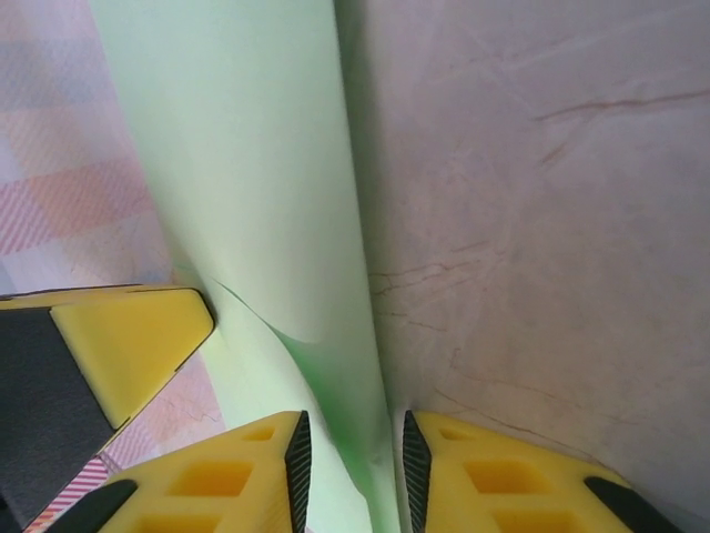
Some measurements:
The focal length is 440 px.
Before approaching the green paper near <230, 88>, the arm must first move 1.0 in left and 2.6 in up.
Looking down the gripper's axis, the fingertips are behind the green paper by 1.2 in.
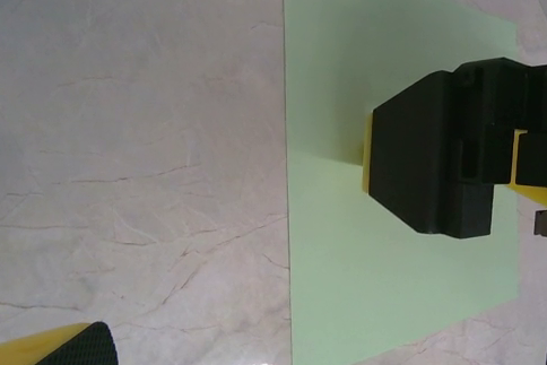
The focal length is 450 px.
Looking down the gripper's axis, the fingertips are behind the paper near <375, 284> by 4.5 in.
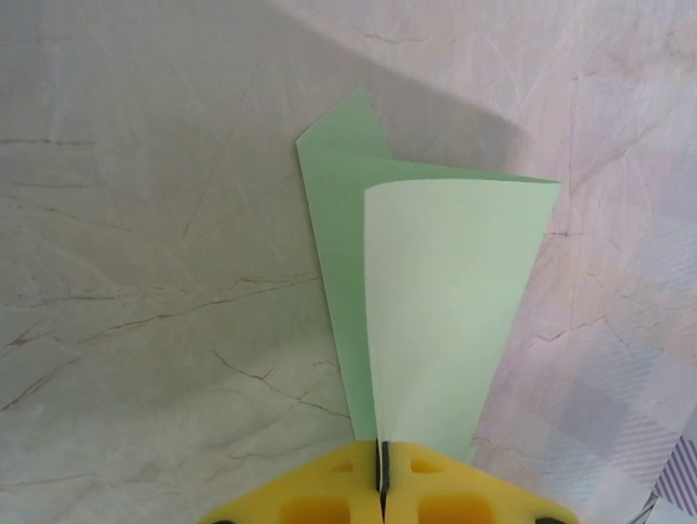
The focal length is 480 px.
Looking down the gripper's axis, the fingertips are behind the green paper near <344, 153> by 1.5 in.
